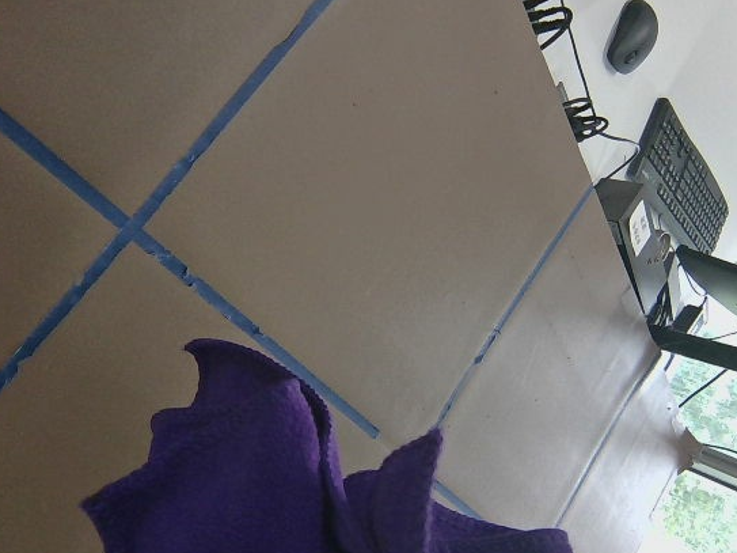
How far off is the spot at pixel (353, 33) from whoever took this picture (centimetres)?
48.4

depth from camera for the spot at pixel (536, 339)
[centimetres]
77.2

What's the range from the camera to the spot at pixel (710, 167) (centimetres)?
125.3

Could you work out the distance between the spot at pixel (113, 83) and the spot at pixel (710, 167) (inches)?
47.6

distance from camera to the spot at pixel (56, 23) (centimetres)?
35.0

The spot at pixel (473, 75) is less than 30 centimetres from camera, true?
no

